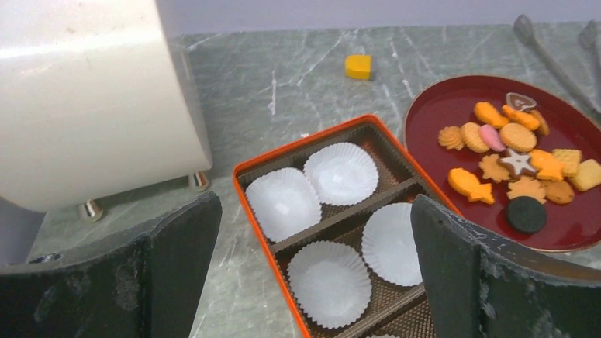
Input: Do the jaws appear to the right of the dark round located at column 526, row 211?
A: Yes
B: No
Output: B: No
Input: How do I get the dark round located at column 526, row 211 to the location of the dark red plate located at column 585, row 222? Answer in camera directions: left/right, up/down, forward/back.
A: 8.7 centimetres to the right; 1.7 centimetres down; 1.7 centimetres forward
B: 8.7 centimetres to the left; 1.7 centimetres down; 1.7 centimetres forward
Output: A: 8.7 centimetres to the right; 1.7 centimetres down; 1.7 centimetres forward
